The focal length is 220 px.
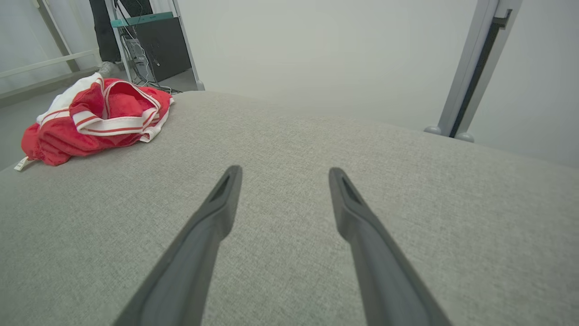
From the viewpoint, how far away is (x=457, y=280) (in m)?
0.142

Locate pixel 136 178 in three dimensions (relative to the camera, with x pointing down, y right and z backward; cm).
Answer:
(2.2, -17.8, -25.6)

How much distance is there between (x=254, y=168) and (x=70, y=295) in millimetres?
185

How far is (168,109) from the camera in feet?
1.358

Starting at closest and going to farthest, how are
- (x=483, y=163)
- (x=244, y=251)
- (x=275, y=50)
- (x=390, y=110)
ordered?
(x=244, y=251), (x=483, y=163), (x=390, y=110), (x=275, y=50)

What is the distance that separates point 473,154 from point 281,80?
62.0cm

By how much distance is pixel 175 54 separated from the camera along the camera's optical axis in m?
1.886

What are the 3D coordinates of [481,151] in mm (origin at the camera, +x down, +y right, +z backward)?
(-11, 248, -276)

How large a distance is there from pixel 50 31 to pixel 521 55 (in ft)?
11.241

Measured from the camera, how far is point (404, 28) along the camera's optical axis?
490mm

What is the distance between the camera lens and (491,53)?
427 mm

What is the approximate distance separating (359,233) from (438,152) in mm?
258

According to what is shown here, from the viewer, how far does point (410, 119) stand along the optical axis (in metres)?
0.581

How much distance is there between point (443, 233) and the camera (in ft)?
0.560

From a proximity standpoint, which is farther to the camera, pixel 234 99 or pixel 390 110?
pixel 390 110

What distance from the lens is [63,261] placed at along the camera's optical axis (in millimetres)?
182

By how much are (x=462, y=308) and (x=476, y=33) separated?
0.530m

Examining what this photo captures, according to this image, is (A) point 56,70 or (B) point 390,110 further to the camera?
(A) point 56,70

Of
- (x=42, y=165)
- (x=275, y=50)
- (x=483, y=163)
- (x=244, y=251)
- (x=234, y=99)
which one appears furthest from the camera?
(x=275, y=50)

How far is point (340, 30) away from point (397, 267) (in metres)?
0.638

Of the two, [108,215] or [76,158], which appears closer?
[108,215]

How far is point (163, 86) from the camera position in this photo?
1754mm

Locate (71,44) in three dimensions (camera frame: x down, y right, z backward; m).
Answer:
(-1.236, -2.311, -2.233)
